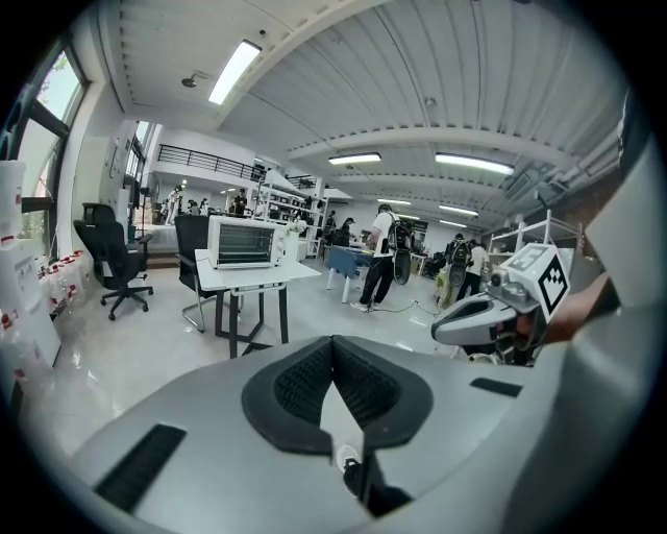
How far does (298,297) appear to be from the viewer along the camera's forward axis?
2.26 m

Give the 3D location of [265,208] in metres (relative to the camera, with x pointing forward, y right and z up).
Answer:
(3.335, -1.568, 1.280)

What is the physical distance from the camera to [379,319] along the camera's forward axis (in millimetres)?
2093

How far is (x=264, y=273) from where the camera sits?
33.13 inches

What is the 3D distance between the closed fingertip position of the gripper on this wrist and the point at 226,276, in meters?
0.78

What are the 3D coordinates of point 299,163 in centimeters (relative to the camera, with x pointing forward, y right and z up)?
(398.5, -96.6, 286.7)

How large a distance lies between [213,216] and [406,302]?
10.277ft

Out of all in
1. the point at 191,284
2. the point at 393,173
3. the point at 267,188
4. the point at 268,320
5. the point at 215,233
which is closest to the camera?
the point at 215,233

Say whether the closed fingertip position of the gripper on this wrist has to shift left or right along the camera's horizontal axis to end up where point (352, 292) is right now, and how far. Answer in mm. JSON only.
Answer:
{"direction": "right", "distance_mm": 346}

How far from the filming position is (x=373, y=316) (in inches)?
84.78

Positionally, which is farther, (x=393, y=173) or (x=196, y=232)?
(x=393, y=173)

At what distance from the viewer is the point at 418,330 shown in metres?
1.95

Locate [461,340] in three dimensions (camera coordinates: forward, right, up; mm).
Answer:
(146, 152, -92)

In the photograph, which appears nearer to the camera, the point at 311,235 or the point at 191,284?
the point at 191,284

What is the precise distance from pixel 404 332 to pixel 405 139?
2.96m

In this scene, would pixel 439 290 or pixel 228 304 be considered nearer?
pixel 228 304

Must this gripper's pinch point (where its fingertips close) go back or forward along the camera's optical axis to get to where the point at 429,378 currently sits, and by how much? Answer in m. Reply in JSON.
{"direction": "back", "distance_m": 0.057}

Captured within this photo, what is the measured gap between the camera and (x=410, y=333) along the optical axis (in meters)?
1.85

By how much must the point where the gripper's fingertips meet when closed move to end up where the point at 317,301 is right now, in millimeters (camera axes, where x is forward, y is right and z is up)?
(2149, -246, -509)

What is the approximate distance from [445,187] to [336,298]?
13.734 ft

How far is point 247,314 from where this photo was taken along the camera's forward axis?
1568mm

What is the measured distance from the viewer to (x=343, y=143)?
2670 mm

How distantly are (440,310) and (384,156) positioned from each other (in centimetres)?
349.0

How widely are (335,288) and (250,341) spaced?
185.9 centimetres

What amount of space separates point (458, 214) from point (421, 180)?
2312 millimetres

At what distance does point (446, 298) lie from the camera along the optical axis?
2.98 m

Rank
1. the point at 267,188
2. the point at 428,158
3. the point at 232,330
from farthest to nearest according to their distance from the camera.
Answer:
the point at 267,188 → the point at 428,158 → the point at 232,330
